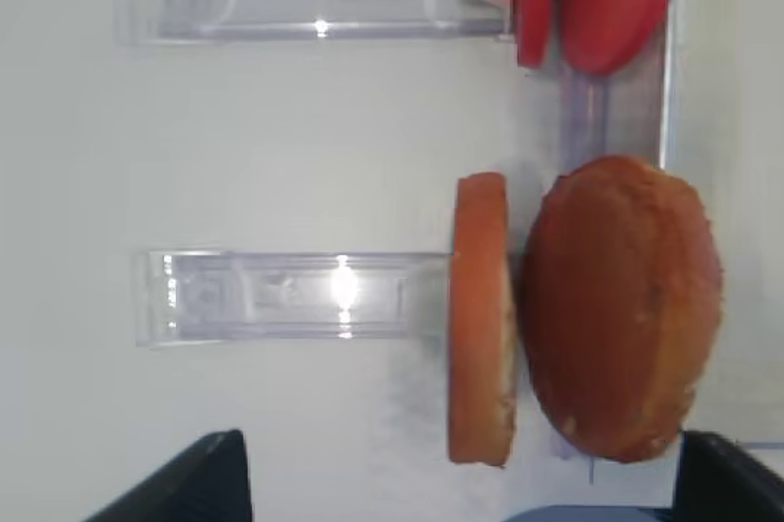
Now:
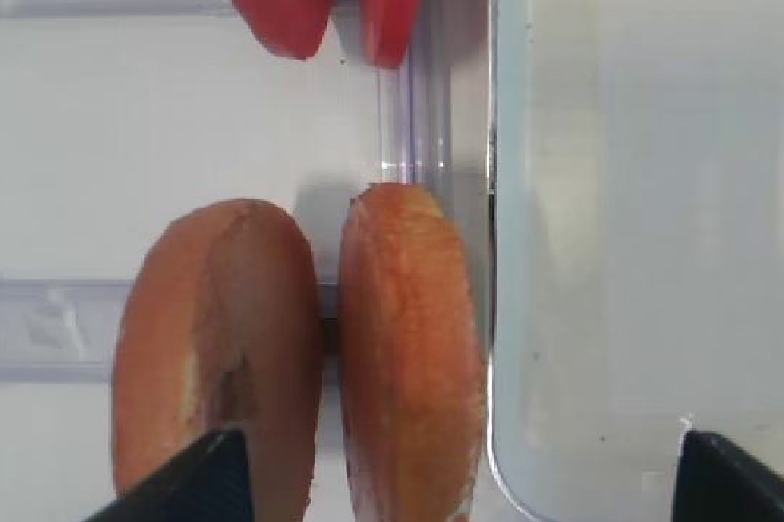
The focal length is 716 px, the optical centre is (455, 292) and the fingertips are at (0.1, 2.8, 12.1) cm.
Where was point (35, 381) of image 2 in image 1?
[254, 339]
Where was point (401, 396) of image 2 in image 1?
[668, 292]
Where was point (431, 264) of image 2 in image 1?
[679, 203]
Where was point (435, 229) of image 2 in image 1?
[675, 182]
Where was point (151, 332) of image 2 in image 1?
[478, 252]
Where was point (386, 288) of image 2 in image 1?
[643, 221]
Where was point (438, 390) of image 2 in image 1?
[695, 287]
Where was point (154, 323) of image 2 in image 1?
[479, 246]
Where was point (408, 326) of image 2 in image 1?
[670, 243]
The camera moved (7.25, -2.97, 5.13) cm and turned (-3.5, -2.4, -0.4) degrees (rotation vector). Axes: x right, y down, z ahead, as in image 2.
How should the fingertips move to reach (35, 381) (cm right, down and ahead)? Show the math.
Same point in image 1: (254, 339)
Lens distortion: small
Corrected for the turn = (254, 339) rotated by (3.5, 2.4, 0.4) degrees = (286, 294)
Shift in x = 286 - 35 = 251 px
Pixels from centre = 286 - 455 = -169 px
Depth = (focal length * move right - pixels from centre * move ahead) / shift = (716 * 7.25 - (-169) * 5.13) / 251 = (5191 - (-866.97)) / 251 = 6057.97 / 251 = 24.1 cm
Right of the camera = (x - centre x) * depth / focal length = (35 - 455) * 24.1 / 716 = -14.1 cm
Down from the camera = (y - centre y) * depth / focal length = (381 - 292) * 24.1 / 716 = 3.0 cm
Offset = (right, down, depth) - fingertips = (-14.1, 3.0, 24.1) - (0.1, 2.8, 12.1) = (-14.2, 0.2, 12.0) cm
Between the fingers? no
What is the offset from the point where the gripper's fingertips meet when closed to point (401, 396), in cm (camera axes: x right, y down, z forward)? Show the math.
Same point in image 1: (668, 292)
Lens distortion: small
Corrected for the turn = (668, 292) rotated by (3.5, 2.4, 0.4) degrees = (702, 250)
Shift in x = 702 - 401 = 301 px
Pixels from centre = 702 - 455 = 247 px
Depth = (focal length * move right - pixels from centre * move ahead) / shift = (716 * 7.25 - 247 * 5.13) / 301 = (5191 - 1267.11) / 301 = 3923.89 / 301 = 13.0 cm
Right of the camera = (x - centre x) * depth / focal length = (401 - 455) * 13.0 / 716 = -1.0 cm
Down from the camera = (y - centre y) * depth / focal length = (396 - 292) * 13.0 / 716 = 1.9 cm
Offset = (right, down, depth) - fingertips = (-1.0, 1.9, 13.0) - (0.1, 2.8, 12.1) = (-1.1, -0.9, 0.9) cm
Between the fingers? maybe
